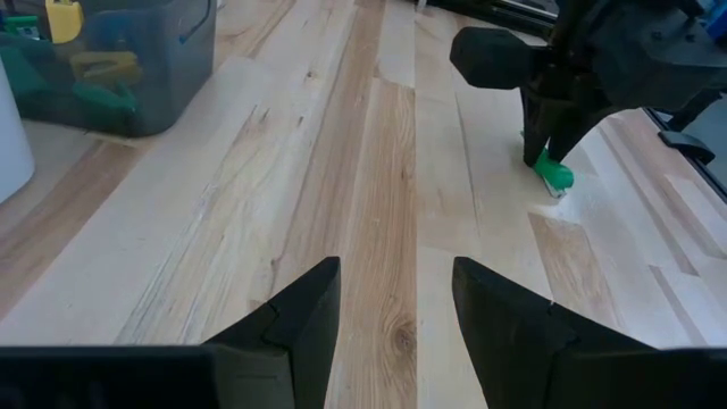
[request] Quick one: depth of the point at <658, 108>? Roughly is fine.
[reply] 21 cm
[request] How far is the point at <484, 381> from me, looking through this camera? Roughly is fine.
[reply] 9 cm
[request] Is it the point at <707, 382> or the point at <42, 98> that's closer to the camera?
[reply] the point at <707, 382>
